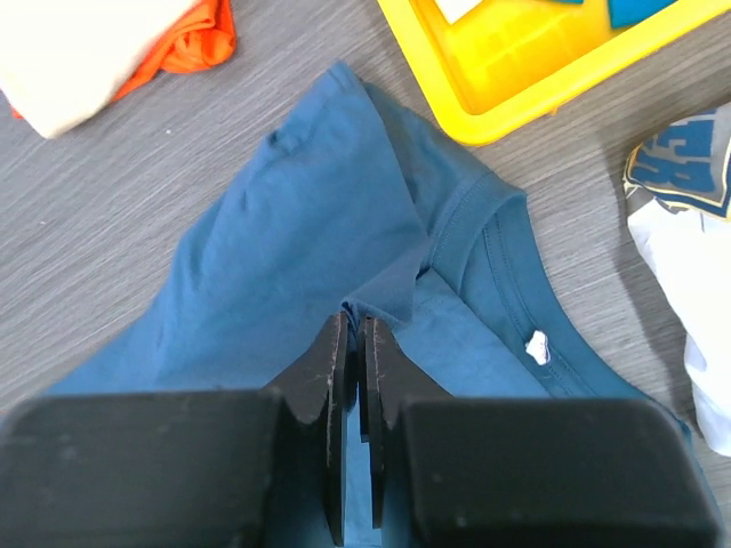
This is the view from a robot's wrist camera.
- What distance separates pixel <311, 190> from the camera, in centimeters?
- Somewhere near 25.2cm.
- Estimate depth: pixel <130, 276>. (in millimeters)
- 352mm, roughly.
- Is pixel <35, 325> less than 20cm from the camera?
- No.
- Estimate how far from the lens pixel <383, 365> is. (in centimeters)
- Around 9.8cm.
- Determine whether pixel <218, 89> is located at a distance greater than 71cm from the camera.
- No.
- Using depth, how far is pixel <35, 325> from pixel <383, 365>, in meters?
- It comes to 0.424m.
